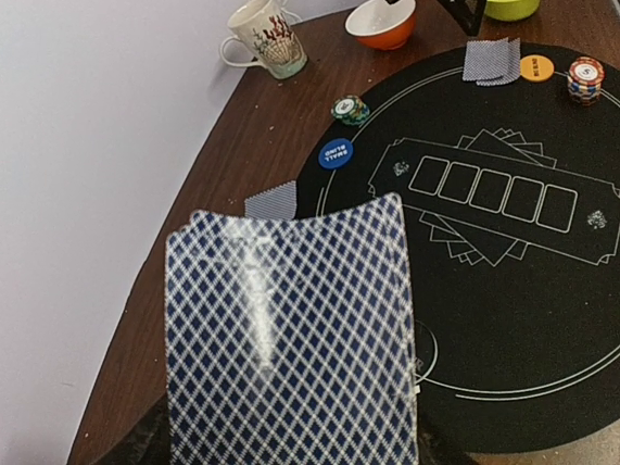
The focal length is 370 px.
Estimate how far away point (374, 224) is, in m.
0.085
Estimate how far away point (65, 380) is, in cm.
48.0
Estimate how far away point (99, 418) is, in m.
0.457
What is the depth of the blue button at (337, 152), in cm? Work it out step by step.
True size ≈ 4.8 cm
Endpoints: (319, 162), (352, 146)
Size in the image = sqrt((352 - 319)^2 + (162 - 146)^2) = 37 px
Distance = focal length * true size / size in the image = 370 * 4.8 / 37 = 48.0 cm
